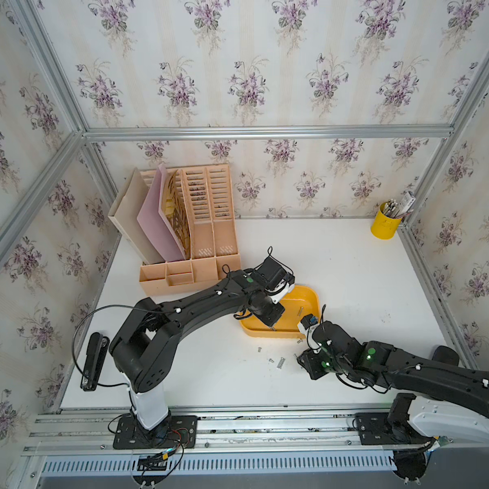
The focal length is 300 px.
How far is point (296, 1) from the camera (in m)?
0.743
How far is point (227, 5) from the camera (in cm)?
74.4
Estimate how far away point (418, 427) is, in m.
0.617
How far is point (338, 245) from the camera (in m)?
1.153
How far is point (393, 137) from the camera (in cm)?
101.3
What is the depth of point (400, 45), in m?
0.811
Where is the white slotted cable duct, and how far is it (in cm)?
(48, 469), 70.1 cm
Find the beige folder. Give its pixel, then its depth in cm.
(126, 211), 84.8 cm
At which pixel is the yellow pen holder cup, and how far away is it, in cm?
(384, 226), 111.5 cm
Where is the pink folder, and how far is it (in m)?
(160, 236), 0.951 m
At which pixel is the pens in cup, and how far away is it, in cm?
(399, 210), 109.2 cm
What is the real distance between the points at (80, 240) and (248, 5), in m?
0.830
